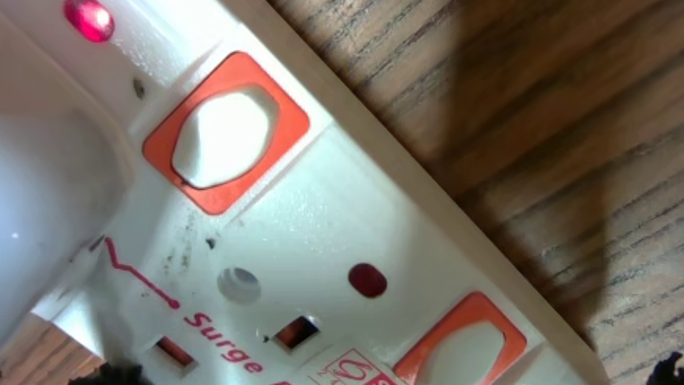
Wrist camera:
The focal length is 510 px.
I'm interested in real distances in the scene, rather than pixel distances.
What distance is there between point (585,278) and point (511,201)? Reply in plain English.
A straight line from point (585,278) to point (511,201) would be 1.0 in long.
Could you check if point (511,201) is closer to the camera than 1.8 in?
Nope
what is distance of point (566,216) to the camera
Reply in plain English.
The image puts point (566,216) at a depth of 3.8 in.
Say the depth of point (445,332). Reply in plain English.
The distance from the camera to point (445,332) comes out to 3.4 in.
So is point (263,76) further from the camera than 1 in, would you say?
Yep
Please tell me the depth of point (565,332) as seen from the camera. Reply in plain English.
From the lens, point (565,332) is about 3.9 in away.
Please report the distance between the lens and point (585,278). Reply in plain English.
The depth of point (585,278) is 4.0 in.
